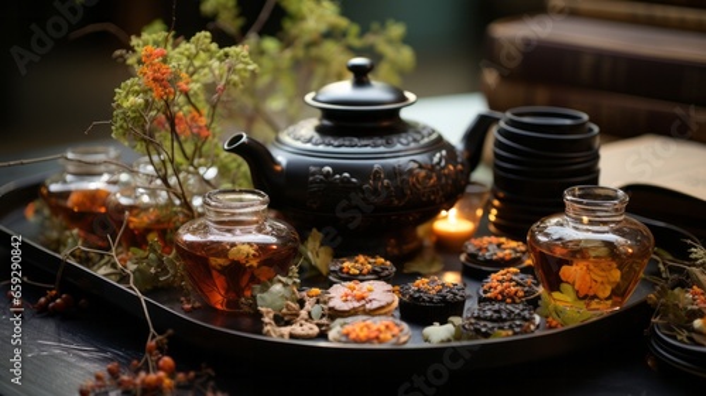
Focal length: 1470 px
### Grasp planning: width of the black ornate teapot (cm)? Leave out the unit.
21

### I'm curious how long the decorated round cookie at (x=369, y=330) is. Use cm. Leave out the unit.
6

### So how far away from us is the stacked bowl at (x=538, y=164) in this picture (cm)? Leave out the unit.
127

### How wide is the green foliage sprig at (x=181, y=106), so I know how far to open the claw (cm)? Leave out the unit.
11

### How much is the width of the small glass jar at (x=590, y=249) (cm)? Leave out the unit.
9

